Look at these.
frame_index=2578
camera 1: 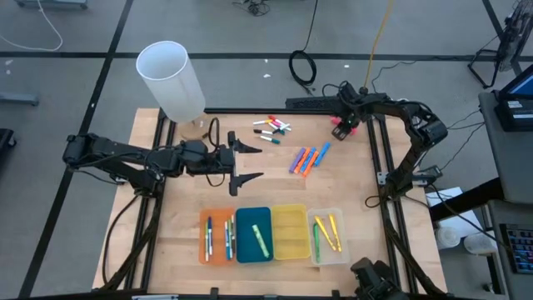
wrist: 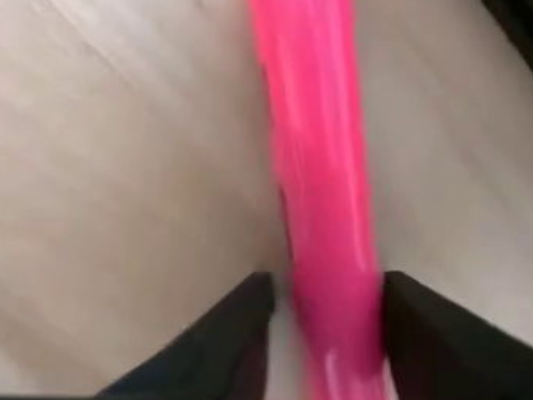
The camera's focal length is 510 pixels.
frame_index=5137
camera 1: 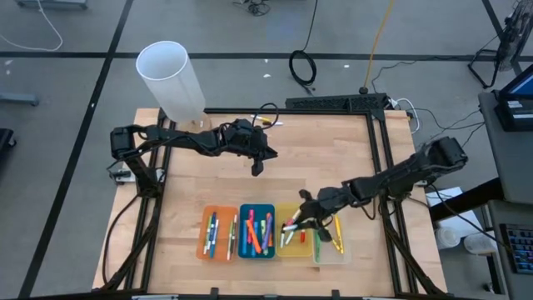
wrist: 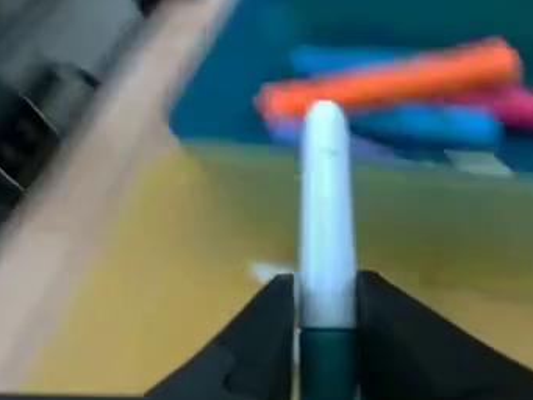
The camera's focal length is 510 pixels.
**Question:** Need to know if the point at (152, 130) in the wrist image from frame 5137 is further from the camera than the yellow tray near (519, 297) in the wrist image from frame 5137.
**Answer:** yes

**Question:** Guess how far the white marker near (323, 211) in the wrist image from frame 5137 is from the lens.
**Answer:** roughly 10.8cm

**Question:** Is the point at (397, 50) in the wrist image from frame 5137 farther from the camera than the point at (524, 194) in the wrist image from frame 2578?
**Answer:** yes

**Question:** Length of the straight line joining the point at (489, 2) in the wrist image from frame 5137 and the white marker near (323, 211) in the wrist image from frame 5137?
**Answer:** roughly 18.8cm

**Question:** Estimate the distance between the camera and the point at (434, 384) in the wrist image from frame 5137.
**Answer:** roughly 6.4cm

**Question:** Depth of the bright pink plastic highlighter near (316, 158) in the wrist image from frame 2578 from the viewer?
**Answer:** roughly 8.3cm

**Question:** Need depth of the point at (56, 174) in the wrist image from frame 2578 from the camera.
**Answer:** roughly 9.0cm

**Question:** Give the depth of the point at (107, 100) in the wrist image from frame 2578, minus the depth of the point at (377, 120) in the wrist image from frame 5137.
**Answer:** -16.0cm

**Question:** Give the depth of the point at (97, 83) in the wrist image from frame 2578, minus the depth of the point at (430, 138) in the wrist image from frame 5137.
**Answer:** -15.3cm

